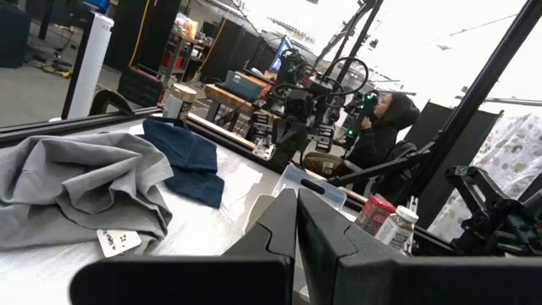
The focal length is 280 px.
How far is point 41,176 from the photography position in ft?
0.877

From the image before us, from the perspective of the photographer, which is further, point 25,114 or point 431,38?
point 431,38

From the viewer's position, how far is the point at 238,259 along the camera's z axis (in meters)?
0.034

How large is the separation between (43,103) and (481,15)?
502.1 cm

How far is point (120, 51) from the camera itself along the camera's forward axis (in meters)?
3.705

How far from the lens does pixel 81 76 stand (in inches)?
81.18

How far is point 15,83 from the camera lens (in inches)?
98.02

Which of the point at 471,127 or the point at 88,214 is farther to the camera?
the point at 471,127

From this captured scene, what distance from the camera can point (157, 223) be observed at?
1.104 feet

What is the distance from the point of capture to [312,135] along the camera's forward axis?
588 mm

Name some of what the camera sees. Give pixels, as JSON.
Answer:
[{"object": "person", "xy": [385, 119]}]

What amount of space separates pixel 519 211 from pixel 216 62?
5.103 m

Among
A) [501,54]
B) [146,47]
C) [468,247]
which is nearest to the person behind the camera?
[501,54]

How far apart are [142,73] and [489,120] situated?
161.40 inches

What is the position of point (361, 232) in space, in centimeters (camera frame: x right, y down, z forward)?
(2.2, 1.9, 6.9)

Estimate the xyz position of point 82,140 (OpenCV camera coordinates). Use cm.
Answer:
(-23.2, -1.8, 33.2)

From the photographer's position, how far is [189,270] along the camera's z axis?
0.034 m

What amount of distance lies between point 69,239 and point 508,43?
0.907 meters
